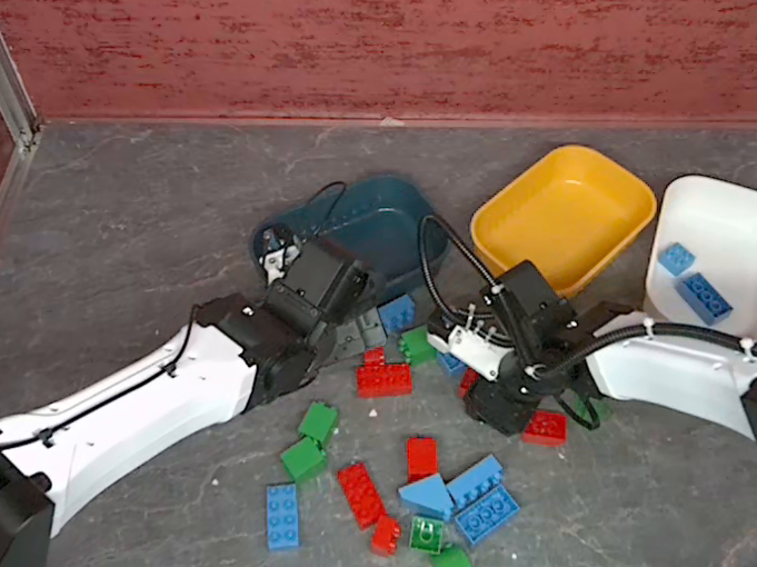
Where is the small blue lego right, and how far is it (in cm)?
(675, 257), 106.2 cm
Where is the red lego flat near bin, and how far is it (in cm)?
(378, 377), 95.5 cm
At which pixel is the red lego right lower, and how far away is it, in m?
(549, 429), 0.917 m
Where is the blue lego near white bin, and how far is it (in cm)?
(695, 289), 102.9 cm
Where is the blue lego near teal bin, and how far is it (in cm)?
(398, 315), 100.3 cm
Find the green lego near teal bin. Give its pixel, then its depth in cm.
(414, 348), 97.4 cm
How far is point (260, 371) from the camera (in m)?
0.60
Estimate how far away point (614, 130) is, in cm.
124.1
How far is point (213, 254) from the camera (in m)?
1.09
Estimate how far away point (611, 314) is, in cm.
70.2
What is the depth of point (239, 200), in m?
1.15
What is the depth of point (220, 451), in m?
0.91
